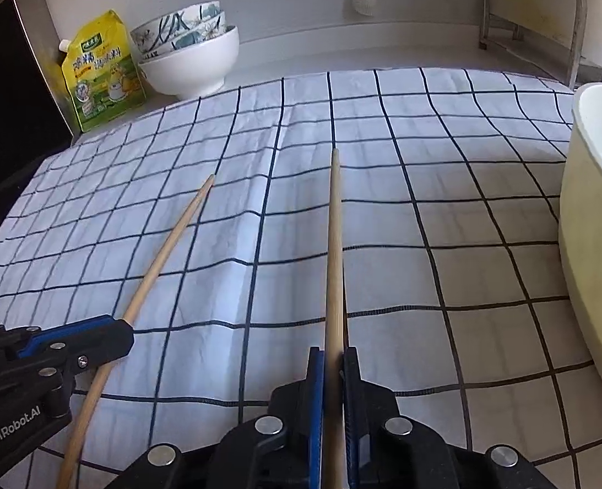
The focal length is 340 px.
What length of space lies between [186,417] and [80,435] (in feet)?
0.207

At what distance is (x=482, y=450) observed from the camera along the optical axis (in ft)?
0.320

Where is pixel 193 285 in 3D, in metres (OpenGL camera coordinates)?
(-0.061, -0.022, -0.183)

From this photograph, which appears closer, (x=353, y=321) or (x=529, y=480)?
(x=529, y=480)

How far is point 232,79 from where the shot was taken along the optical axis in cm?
43.2

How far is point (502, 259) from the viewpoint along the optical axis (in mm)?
158

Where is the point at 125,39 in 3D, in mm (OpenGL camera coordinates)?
(-270, 316, -394)

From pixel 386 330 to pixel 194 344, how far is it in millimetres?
92

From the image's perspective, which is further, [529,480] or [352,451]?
[352,451]

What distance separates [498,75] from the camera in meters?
0.279

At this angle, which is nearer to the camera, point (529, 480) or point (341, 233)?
point (529, 480)

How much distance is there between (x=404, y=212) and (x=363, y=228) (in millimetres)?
29

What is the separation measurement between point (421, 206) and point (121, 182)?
0.862 ft

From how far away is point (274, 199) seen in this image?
222 millimetres

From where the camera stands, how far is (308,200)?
0.212 metres

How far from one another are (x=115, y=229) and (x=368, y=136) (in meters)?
0.212

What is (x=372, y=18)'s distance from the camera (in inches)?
16.69

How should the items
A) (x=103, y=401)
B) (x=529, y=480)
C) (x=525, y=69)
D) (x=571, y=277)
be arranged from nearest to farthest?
(x=529, y=480) → (x=571, y=277) → (x=103, y=401) → (x=525, y=69)

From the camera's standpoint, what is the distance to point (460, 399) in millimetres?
114

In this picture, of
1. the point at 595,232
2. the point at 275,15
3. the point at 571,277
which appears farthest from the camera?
the point at 275,15

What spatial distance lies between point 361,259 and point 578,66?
364mm

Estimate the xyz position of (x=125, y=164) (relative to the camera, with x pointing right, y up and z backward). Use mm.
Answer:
(-182, 87, -312)

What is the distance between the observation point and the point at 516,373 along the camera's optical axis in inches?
4.56
